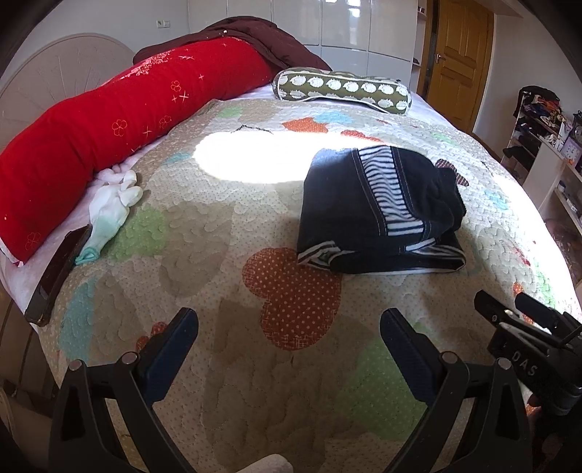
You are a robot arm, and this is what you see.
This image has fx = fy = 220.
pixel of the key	Not in the image
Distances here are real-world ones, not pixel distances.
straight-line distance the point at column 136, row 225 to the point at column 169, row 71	0.41 meters
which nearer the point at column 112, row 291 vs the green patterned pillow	The point at column 112, row 291
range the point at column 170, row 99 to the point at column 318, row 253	0.49 meters
